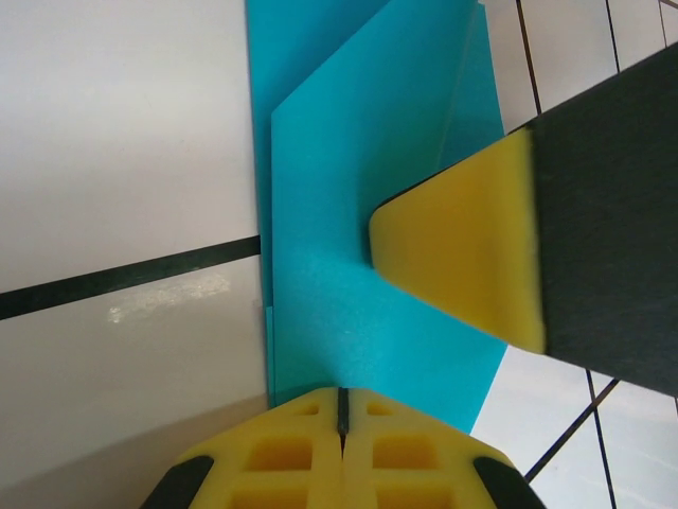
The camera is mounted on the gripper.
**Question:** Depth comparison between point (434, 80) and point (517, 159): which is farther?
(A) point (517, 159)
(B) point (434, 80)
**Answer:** B

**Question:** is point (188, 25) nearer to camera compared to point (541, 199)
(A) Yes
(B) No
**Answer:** B

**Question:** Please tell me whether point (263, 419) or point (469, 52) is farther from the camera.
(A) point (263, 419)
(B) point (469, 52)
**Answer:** B

